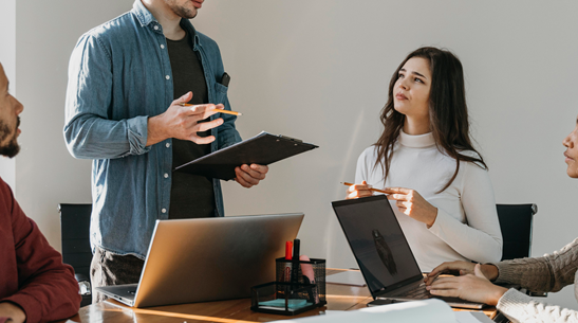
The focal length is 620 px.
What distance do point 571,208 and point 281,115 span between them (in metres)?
1.63

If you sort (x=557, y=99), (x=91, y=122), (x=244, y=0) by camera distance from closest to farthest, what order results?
1. (x=91, y=122)
2. (x=557, y=99)
3. (x=244, y=0)

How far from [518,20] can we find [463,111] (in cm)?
118

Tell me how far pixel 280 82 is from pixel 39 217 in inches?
63.9

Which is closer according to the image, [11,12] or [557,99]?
[11,12]

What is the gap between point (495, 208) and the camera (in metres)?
2.17

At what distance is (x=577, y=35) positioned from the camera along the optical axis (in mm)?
3179

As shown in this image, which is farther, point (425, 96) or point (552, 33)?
point (552, 33)

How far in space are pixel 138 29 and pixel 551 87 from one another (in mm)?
2186

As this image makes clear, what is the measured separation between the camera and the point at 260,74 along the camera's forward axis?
376 cm

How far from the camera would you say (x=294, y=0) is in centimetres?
370

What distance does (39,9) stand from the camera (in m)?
2.72

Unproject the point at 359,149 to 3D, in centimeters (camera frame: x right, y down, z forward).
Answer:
(40, -7, 356)

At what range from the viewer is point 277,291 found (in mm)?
1429

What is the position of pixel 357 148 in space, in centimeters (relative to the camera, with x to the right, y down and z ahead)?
(39, -7, 356)

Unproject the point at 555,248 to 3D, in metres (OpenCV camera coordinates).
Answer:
(1.33, 0.43, 3.21)

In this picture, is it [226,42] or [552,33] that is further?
[226,42]

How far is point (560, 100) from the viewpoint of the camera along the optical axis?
126 inches

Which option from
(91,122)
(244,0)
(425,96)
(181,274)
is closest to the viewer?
(181,274)

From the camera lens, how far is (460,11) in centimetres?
336

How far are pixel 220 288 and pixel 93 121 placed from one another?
0.65 metres

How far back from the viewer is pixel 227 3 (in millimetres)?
3811

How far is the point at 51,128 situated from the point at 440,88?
5.75 feet
